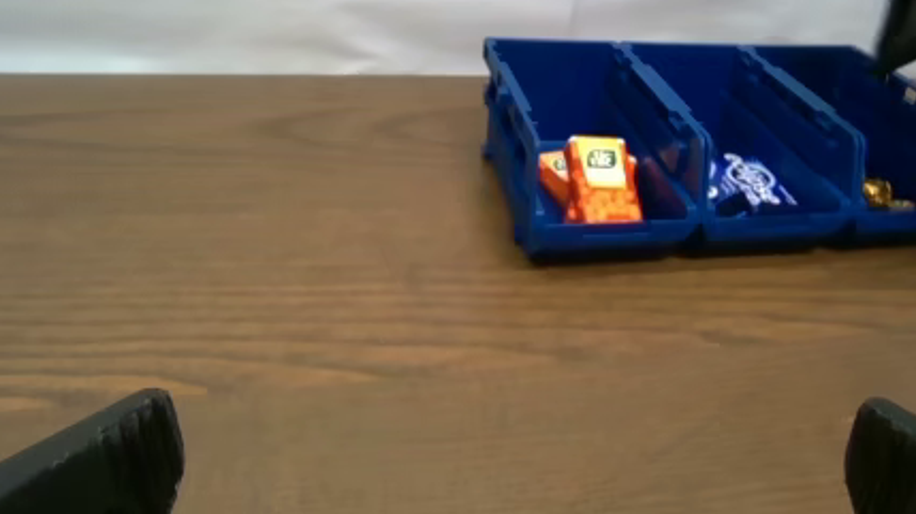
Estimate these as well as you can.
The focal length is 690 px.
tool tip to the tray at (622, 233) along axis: 11 in
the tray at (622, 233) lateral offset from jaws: Right 2 in
